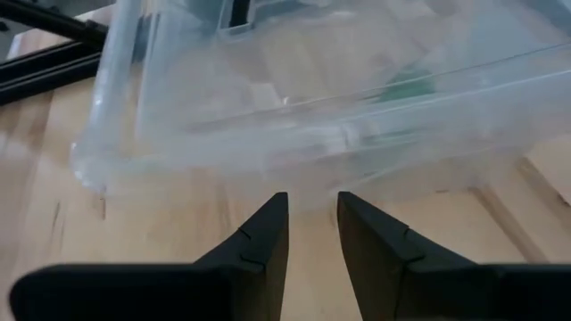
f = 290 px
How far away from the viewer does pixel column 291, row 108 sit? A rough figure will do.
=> 33 centimeters.
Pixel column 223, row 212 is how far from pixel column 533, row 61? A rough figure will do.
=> 37 centimeters.
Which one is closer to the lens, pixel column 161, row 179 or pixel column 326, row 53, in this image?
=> Pixel column 161, row 179.
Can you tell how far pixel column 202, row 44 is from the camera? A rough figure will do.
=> 42 centimeters.
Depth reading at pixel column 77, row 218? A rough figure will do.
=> 30 centimeters.
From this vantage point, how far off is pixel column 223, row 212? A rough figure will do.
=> 28 centimeters.
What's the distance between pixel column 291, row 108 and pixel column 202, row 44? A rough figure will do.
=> 19 centimeters.
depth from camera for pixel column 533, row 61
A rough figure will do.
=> 31 centimeters.
